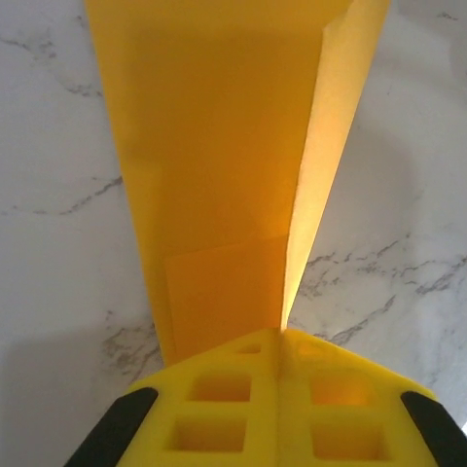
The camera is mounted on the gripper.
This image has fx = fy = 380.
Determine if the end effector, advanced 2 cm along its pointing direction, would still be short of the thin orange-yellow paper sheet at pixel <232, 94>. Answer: Yes.
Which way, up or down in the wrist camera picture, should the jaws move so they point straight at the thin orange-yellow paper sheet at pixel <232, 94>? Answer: Up.
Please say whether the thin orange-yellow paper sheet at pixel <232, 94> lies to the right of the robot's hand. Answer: No.
